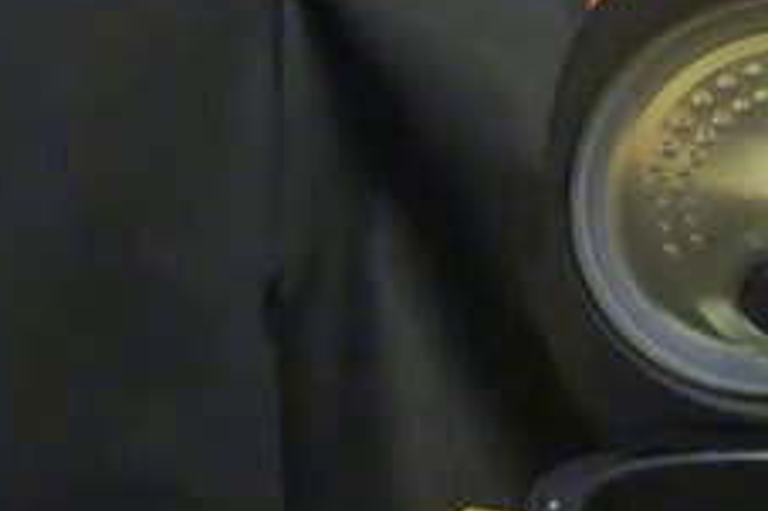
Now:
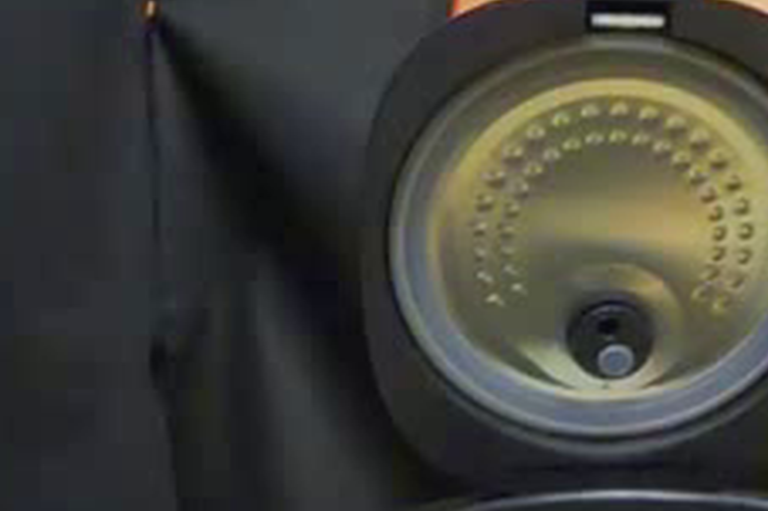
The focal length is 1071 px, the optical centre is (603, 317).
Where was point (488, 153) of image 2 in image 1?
[676, 100]
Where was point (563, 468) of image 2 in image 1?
[729, 427]
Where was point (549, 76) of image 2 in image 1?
[744, 24]
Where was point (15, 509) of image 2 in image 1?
[116, 451]
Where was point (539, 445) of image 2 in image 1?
[707, 402]
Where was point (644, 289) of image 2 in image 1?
out of view
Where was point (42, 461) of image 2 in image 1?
[147, 404]
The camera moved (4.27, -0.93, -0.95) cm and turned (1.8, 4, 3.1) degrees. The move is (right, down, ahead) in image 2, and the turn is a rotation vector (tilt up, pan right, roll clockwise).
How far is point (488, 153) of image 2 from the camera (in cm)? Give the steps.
Match in image 1: (676, 100)
Lens distortion: too large to triangulate
Depth by eye: about 44.1 cm
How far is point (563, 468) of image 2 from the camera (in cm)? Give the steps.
Match in image 1: (729, 427)
Lens distortion: too large to triangulate
Depth by eye: about 45.9 cm
